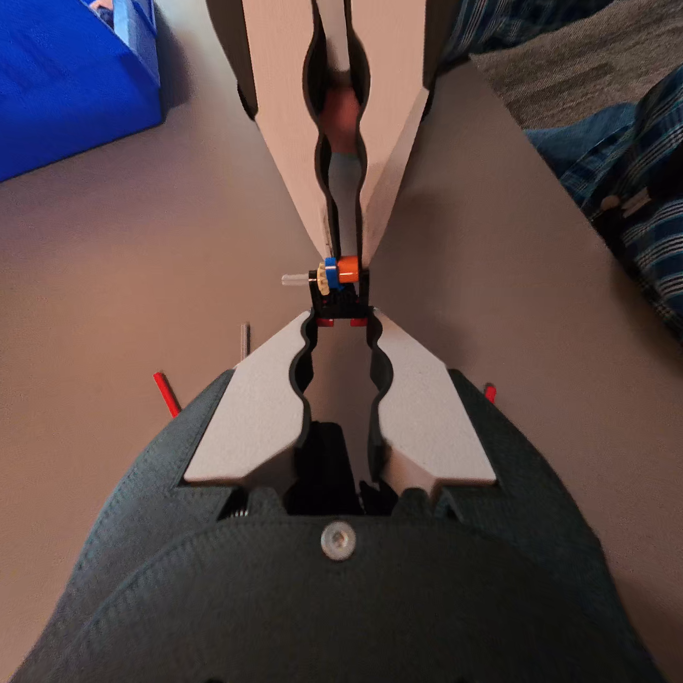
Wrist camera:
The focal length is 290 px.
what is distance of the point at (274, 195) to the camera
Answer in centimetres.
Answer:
21.3 centimetres
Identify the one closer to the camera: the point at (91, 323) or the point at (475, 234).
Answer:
The point at (475, 234)
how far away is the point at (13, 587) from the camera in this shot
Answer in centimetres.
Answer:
17.2 centimetres
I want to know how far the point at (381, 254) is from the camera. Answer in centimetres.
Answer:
18.9 centimetres
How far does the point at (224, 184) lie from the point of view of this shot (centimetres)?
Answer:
22.3 centimetres
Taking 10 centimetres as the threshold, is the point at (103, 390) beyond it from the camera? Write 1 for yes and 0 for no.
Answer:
1
